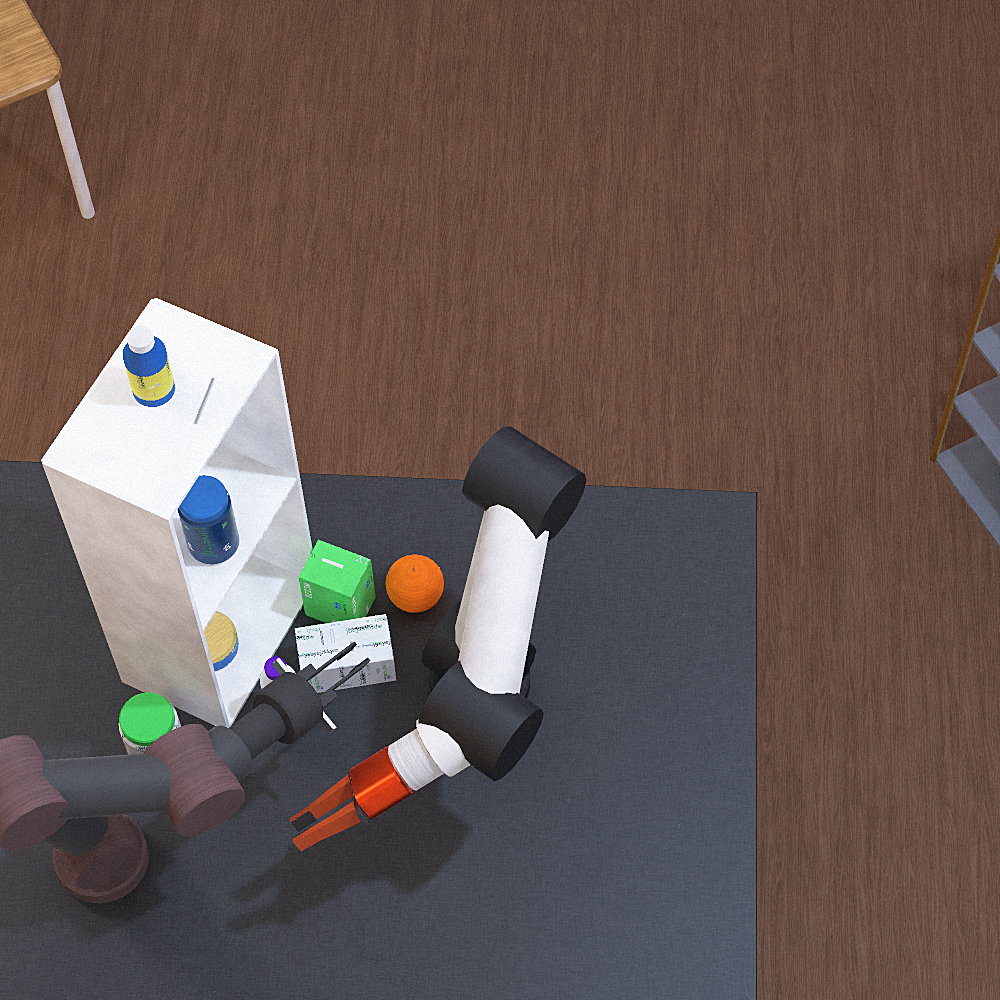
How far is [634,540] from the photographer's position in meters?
3.371

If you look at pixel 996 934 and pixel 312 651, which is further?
pixel 996 934

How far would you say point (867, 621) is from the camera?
4.355 m

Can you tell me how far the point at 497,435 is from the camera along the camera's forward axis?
2914mm

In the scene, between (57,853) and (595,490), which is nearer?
(57,853)

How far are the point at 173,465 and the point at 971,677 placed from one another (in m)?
2.045

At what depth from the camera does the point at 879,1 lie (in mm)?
5092

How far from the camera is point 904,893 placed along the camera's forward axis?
4094 mm

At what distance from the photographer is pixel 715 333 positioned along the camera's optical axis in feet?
15.332

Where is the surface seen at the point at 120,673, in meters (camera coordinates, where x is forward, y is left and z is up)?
(3.240, 0.531, -0.243)

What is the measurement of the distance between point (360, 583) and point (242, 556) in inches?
9.97

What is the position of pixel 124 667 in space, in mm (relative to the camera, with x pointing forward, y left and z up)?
(3211, 521, -232)

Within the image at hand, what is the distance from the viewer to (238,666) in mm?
3271

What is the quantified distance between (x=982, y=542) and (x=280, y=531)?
5.629ft

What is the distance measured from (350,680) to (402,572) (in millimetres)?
168

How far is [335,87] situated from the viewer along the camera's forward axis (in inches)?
196.49
